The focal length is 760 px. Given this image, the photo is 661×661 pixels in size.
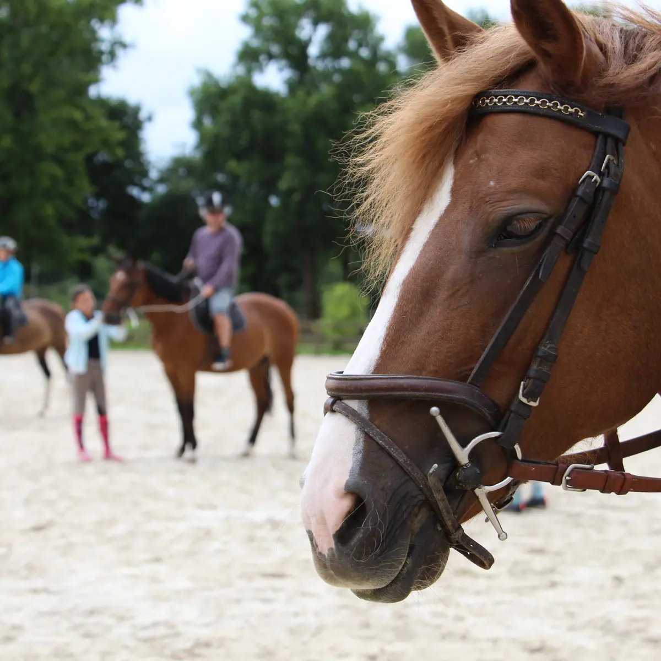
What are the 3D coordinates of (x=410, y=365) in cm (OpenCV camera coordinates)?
(17, 7, 160)

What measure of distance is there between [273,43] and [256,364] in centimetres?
3267

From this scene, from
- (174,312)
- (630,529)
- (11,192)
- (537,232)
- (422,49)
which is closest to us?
(537,232)

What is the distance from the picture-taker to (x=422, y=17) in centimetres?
199

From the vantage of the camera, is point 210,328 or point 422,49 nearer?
point 210,328

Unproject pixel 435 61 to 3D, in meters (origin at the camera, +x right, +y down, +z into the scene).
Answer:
(0.32, -0.81, 2.27)

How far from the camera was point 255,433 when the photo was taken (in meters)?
9.54

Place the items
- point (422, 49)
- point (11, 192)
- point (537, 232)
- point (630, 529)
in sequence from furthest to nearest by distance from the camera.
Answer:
point (422, 49) → point (11, 192) → point (630, 529) → point (537, 232)

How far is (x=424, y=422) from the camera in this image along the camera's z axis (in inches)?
61.9

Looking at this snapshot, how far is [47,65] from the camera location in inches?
1191

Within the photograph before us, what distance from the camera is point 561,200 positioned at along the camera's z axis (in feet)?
5.33

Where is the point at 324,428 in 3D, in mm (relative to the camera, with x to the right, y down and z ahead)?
(-13, 208, 1610)

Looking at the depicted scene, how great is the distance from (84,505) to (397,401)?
5.61 metres

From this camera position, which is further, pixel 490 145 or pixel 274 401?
pixel 274 401

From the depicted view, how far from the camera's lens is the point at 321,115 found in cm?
3522

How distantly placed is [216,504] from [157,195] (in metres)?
39.0

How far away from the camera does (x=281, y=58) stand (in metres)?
39.4

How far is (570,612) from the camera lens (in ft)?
13.2

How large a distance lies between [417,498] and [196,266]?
8252mm

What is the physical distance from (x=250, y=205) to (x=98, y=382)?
29.8m

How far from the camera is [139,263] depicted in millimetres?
9766

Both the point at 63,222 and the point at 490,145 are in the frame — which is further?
the point at 63,222

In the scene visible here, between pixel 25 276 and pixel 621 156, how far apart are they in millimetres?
35784
